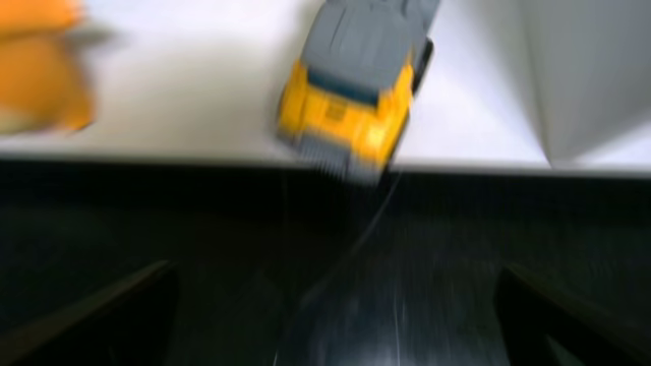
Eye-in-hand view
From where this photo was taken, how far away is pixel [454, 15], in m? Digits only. 0.209
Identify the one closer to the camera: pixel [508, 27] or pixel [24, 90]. pixel [24, 90]
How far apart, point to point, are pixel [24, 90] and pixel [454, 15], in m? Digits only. 0.239
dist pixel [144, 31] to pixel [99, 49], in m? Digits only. 0.030
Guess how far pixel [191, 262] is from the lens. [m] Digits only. 0.258
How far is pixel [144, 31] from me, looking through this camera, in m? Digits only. 0.211
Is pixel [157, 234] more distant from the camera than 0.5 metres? no
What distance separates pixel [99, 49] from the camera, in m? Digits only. 0.207
